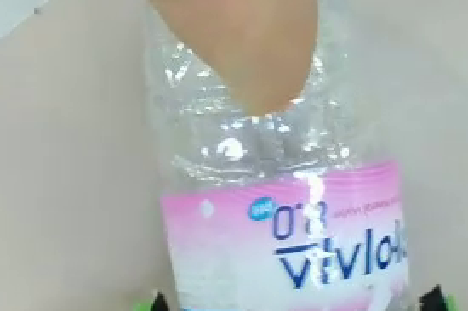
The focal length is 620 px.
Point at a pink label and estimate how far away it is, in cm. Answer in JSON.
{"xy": [307, 248], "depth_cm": 12.2}
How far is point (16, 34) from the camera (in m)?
0.175
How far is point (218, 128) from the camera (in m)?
0.130
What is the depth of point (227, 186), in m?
0.127
